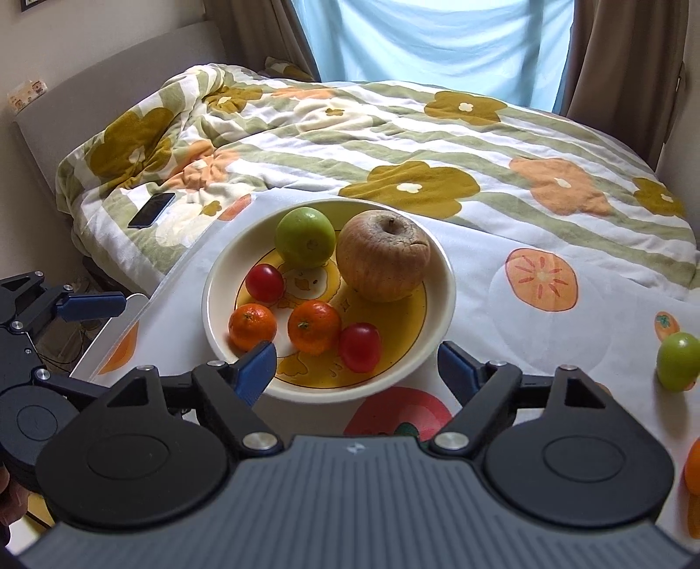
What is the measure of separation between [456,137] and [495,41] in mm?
737

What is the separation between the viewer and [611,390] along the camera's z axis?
0.195m

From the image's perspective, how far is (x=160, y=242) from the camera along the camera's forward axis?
1.995ft

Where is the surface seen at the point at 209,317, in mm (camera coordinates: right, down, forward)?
(-110, 36, 230)

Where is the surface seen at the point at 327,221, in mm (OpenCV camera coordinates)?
(-22, -42, 274)

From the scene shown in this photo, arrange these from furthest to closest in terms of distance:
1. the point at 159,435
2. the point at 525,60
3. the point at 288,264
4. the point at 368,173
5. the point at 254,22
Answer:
the point at 254,22 > the point at 525,60 > the point at 368,173 > the point at 288,264 > the point at 159,435

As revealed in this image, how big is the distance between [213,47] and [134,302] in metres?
1.548

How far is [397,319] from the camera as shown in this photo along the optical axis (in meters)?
0.252

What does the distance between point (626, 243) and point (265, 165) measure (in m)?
0.918

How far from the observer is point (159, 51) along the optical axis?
94.0 cm

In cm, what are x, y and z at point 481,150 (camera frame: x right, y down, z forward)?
(34.0, -31.7, 77.8)

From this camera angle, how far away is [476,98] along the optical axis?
0.992m

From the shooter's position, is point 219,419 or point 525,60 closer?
point 219,419

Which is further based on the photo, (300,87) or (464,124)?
(300,87)

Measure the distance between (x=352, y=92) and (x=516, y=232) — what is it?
0.811 metres

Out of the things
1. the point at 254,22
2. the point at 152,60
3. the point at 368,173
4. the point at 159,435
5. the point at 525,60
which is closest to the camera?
the point at 159,435

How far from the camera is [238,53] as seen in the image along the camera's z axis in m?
1.347

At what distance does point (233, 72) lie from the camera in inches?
46.42

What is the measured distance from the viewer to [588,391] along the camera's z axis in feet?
0.225

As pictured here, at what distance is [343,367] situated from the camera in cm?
22.7

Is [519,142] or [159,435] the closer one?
[159,435]

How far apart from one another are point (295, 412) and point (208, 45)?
164.9 centimetres

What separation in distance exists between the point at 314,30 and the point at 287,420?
1.686 meters
